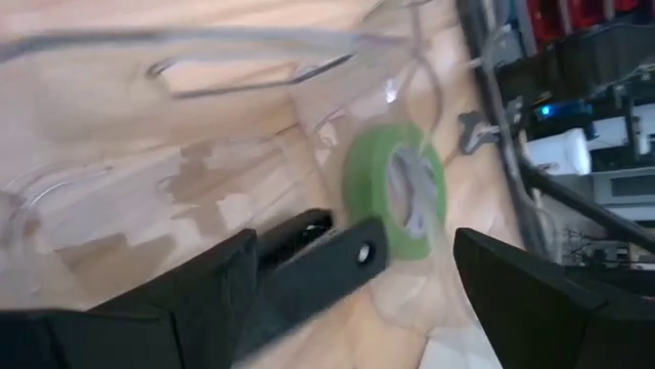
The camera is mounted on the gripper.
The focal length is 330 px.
the surface at <342, 284> depth: 187 millimeters.
the surface at <198, 205> depth estimate: 180 millimeters.
the surface at <139, 138> depth: 162 millimeters.
lens-to-surface at <156, 83> distance: 170 millimeters.
the surface at <262, 134> range from camera: 215 millimeters.
